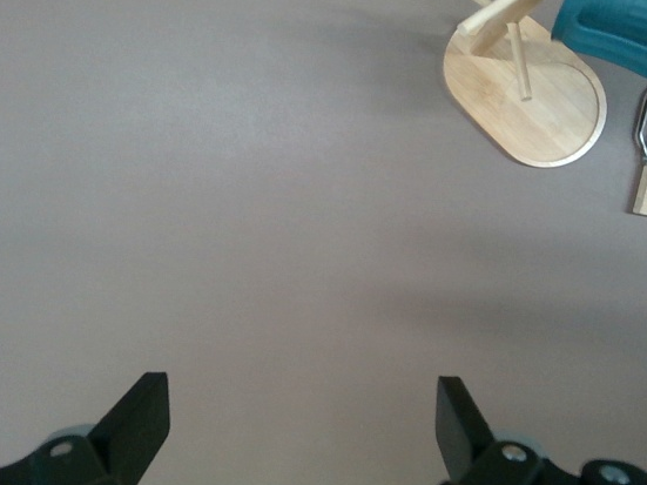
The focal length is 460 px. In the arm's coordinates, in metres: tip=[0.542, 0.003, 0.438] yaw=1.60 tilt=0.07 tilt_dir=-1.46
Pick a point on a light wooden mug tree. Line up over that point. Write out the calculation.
Light wooden mug tree: pixel (525, 87)
Going straight down, the gripper lands at: (349, 245)
Error right in the picture ~ 0.170 m
Error up in the picture ~ 0.166 m
Picture right, in the arm's axes = (cos(yaw), sin(yaw)) = (cos(1.60), sin(1.60)) = (-0.029, 1.000)
Picture up, in the arm's axes = (-sin(yaw), cos(yaw)) = (-1.000, -0.029)
Move = error right * picture right + error up * picture up = 0.170 * (-0.029, 1.000) + 0.166 * (-1.000, -0.029) = (-0.171, 0.165) m
Goal = tip + move = (0.542, 0.003) + (-0.171, 0.165) = (0.371, 0.168) m
Length of the move = sqrt((-0.171)**2 + 0.165**2) = 0.238 m
Lined up already (within 0.02 m)? 0.238 >= 0.02, so no
